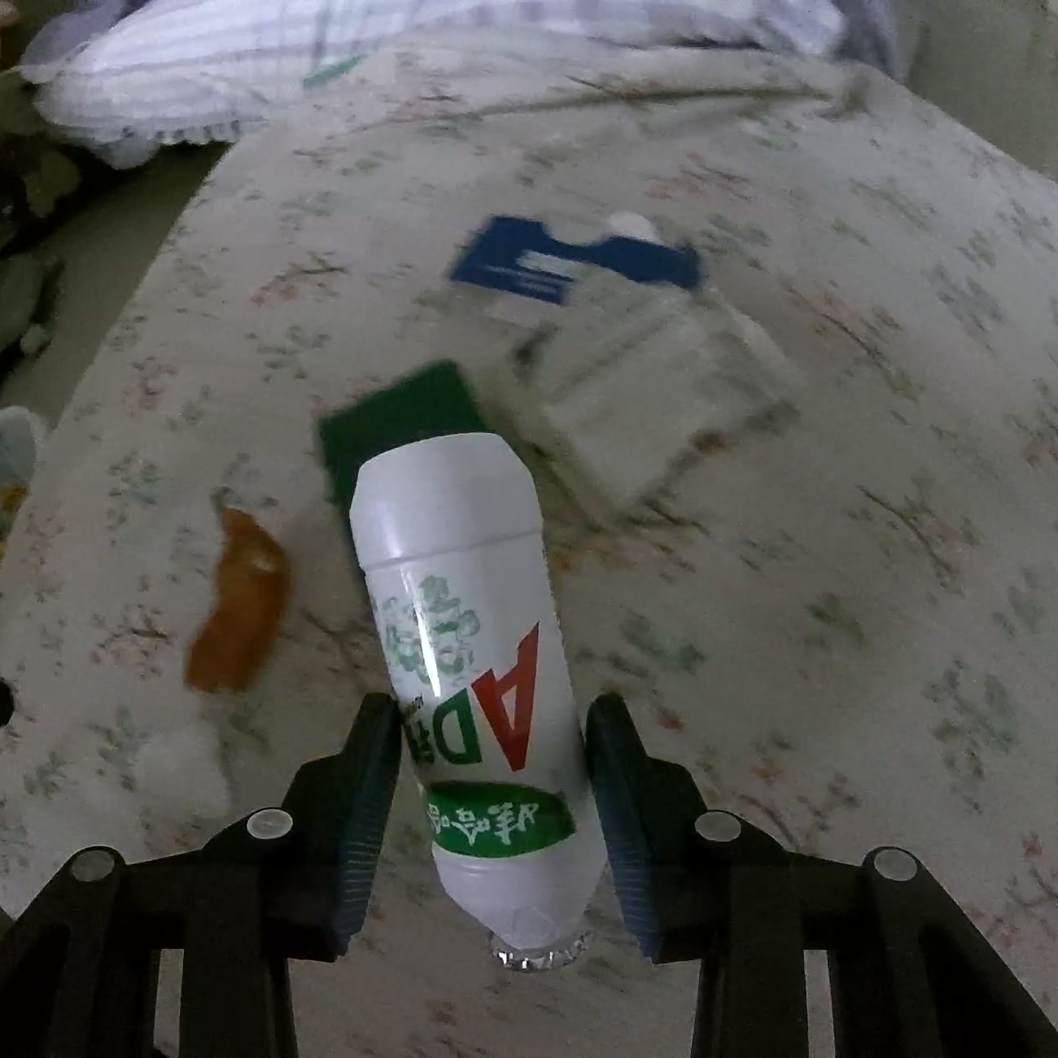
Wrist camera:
Prompt: The white plastic bottle at <471, 642>: how wide?
1) 1.6cm 2) 2.7cm
Response: 2

Prompt: closer to camera: the floral bedspread at <861, 505> or the white plastic bottle at <471, 642>?
1) the floral bedspread 2) the white plastic bottle
Response: 2

